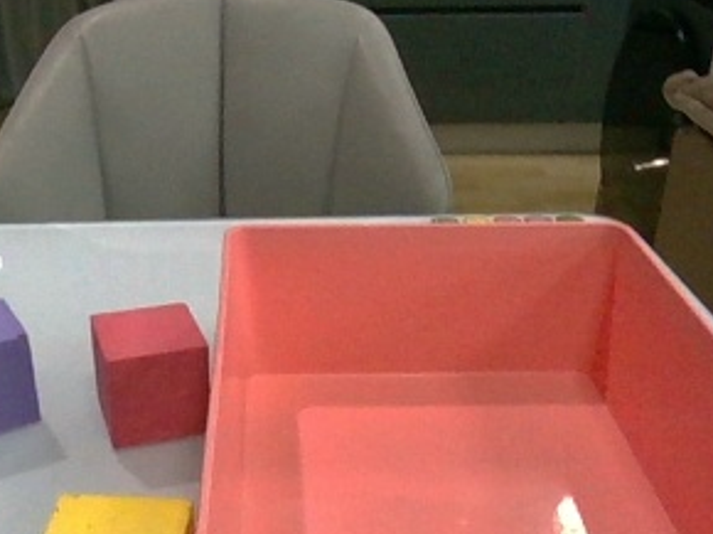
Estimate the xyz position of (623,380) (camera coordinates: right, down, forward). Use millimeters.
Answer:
(156, 68, 595)

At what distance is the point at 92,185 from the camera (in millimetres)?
1044

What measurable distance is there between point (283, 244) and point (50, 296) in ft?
0.76

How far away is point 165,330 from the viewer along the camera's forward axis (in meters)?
0.56

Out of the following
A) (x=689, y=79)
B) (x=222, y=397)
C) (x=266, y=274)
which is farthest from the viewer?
(x=689, y=79)

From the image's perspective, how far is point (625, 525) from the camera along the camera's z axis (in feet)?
1.68

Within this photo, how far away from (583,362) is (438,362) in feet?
0.30

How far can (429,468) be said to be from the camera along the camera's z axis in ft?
1.80

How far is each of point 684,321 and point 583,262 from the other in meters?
0.11

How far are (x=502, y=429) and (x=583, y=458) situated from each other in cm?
4.9

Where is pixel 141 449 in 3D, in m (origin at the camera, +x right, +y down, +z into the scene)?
(-0.126, 0.106, 0.556)

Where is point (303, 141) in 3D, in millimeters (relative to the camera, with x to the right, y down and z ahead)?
(-59, -132, 1062)

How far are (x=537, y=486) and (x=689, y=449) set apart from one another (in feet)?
0.27

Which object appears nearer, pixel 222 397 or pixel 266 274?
pixel 222 397

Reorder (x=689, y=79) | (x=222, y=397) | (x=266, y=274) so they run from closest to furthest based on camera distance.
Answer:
(x=222, y=397) → (x=266, y=274) → (x=689, y=79)

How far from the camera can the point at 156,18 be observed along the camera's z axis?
1.05 meters

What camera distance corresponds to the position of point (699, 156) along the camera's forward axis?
1717mm

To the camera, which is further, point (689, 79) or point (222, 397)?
point (689, 79)

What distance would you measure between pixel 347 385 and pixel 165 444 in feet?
0.41

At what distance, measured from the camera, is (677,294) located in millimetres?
537

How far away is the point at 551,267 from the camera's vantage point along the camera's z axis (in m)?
0.62

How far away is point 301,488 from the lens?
52.8 cm
